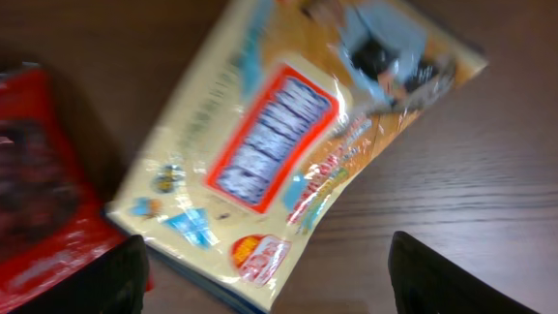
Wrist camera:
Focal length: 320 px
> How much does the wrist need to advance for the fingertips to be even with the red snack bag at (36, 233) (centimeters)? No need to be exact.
7 centimeters
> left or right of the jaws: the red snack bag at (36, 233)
left
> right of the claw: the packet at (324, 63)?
yes
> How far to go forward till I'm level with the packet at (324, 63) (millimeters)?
99 millimeters
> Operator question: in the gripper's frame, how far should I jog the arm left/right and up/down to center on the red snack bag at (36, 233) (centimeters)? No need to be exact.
left: 14 centimeters, down: 6 centimeters
